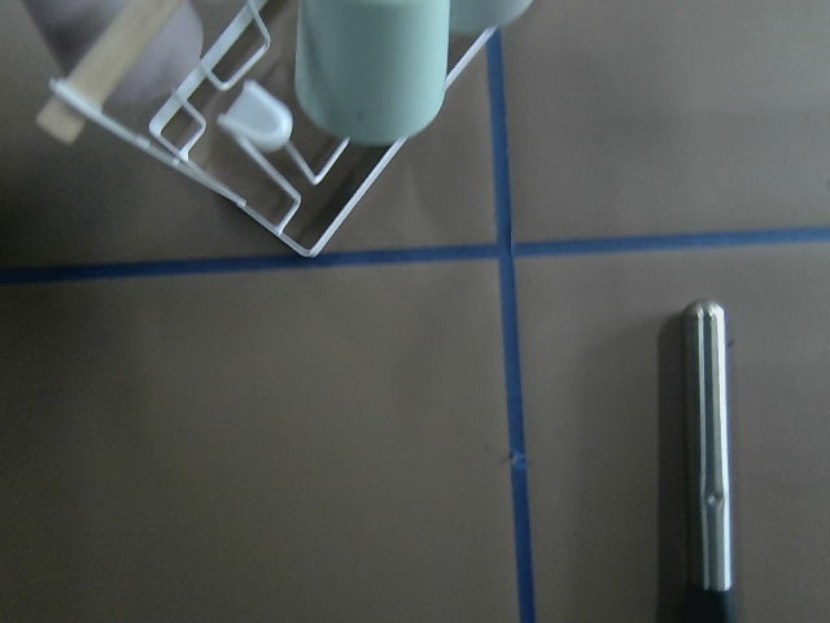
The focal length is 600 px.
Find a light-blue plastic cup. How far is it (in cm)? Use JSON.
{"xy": [370, 77], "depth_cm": 25.4}
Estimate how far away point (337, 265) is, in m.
0.384
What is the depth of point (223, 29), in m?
0.385
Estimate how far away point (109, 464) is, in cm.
38.5
